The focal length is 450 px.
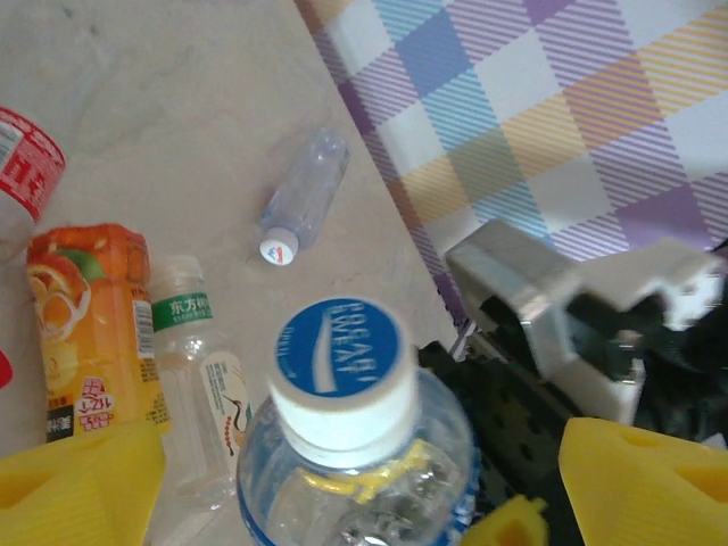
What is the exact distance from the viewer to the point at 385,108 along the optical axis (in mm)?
698

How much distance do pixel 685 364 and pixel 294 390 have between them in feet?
0.574

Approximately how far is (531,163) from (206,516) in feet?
1.892

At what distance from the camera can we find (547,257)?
0.430 ft

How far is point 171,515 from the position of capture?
0.947 ft

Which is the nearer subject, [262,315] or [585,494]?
[585,494]

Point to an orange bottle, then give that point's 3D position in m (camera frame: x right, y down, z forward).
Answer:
[91,330], at (-0.141, 0.030, 0.234)

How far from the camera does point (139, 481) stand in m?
0.084

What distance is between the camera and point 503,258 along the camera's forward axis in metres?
0.136

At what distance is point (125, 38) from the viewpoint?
38.0 centimetres

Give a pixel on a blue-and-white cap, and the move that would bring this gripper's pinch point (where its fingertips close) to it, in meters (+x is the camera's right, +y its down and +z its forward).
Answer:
(339,346), offset (-0.004, -0.022, -0.008)

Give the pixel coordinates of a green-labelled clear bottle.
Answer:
(198,386)

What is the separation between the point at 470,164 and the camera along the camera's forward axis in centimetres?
66.8

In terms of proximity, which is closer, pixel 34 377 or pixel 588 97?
pixel 34 377

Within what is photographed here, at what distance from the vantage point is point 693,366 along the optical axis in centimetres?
17.5

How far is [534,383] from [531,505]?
4.8 cm

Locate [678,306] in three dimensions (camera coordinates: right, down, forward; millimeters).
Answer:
(87, 9, 120)

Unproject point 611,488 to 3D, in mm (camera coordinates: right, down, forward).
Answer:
(44, 37, 76)

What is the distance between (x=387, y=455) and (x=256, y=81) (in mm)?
498

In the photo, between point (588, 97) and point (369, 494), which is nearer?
point (369, 494)
